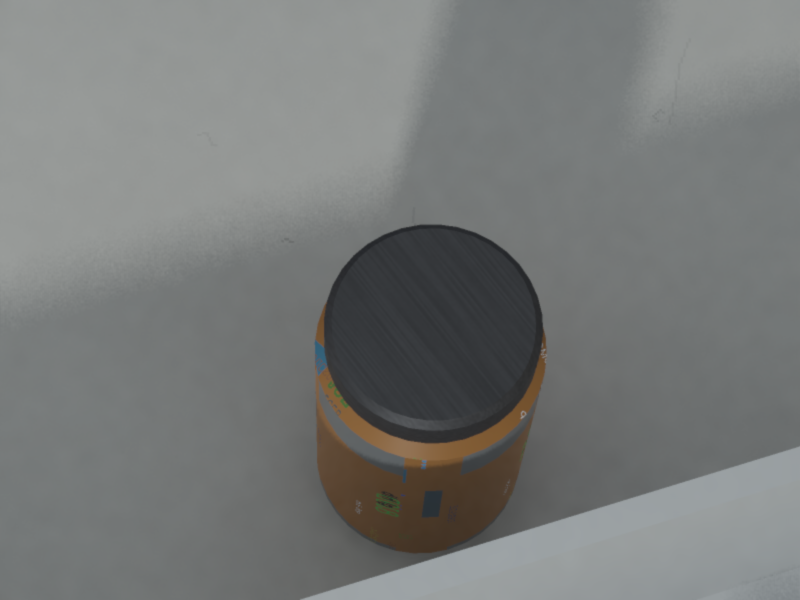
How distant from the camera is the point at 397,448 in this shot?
60.5 centimetres

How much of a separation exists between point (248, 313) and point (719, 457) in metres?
0.151

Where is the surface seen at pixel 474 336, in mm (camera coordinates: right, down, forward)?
(19, 9, 597)

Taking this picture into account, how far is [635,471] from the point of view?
712mm

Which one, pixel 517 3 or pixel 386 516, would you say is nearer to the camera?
pixel 386 516

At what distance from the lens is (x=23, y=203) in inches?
29.02

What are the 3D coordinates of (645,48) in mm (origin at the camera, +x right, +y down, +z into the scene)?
(80, -82, 762)

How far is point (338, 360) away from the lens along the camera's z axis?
594mm

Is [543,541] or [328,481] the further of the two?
[328,481]

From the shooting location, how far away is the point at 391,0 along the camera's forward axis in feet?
2.513

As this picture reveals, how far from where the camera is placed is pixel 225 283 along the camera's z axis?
0.730 meters

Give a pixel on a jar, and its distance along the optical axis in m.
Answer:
(426,386), 0.592 m

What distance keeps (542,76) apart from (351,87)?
62 millimetres

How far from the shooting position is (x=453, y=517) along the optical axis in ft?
2.171

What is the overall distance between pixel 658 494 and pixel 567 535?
0.083 feet

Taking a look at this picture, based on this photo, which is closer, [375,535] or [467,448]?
[467,448]

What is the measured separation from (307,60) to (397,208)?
5.9 centimetres

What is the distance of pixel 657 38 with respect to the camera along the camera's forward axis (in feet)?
2.506
